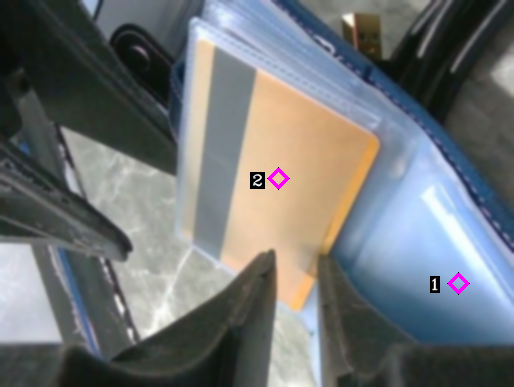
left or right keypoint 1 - Right.
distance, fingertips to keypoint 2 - 1 in.
